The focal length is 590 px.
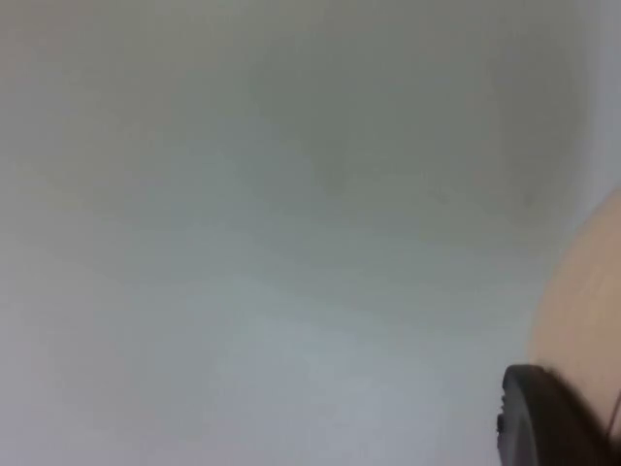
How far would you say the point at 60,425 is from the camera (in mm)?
216

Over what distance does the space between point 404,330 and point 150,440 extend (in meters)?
0.107

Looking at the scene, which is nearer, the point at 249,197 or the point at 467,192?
the point at 249,197

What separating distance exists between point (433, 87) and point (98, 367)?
0.162 metres

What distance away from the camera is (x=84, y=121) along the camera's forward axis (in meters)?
0.200

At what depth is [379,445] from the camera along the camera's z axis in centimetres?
25.0

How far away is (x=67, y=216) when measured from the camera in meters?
0.204

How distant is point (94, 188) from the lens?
205mm

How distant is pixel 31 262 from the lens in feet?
0.668

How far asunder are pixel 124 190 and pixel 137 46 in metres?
0.049

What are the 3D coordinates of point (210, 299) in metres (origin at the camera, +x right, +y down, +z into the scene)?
(-0.039, 0.021, 0.222)

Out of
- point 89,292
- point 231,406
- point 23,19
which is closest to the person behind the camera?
point 23,19

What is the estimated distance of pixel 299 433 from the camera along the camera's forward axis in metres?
0.240

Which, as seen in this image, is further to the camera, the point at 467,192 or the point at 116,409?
the point at 467,192

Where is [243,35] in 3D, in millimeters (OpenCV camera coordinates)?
(-25, -73, 208)

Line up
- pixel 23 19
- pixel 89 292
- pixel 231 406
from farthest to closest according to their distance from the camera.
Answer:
pixel 231 406
pixel 89 292
pixel 23 19

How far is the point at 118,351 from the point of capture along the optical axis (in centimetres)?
21.7

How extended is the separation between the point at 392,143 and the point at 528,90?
0.061 metres

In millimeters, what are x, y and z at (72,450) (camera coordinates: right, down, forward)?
(-88, 76, 219)

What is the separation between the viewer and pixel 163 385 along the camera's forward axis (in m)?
0.223

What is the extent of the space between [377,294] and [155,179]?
0.316 ft

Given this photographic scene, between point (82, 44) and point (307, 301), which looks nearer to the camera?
point (82, 44)

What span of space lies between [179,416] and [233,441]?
24 mm
